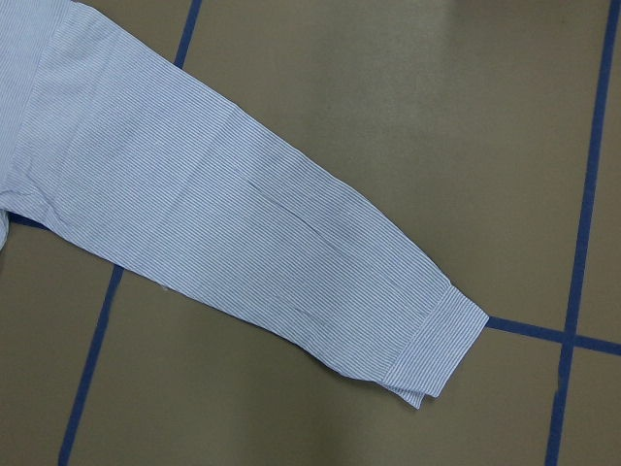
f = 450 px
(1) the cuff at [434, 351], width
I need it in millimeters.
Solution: 42 millimeters.
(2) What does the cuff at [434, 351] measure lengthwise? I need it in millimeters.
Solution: 100 millimeters.
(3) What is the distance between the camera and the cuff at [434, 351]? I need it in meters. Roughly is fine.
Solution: 0.38 meters.
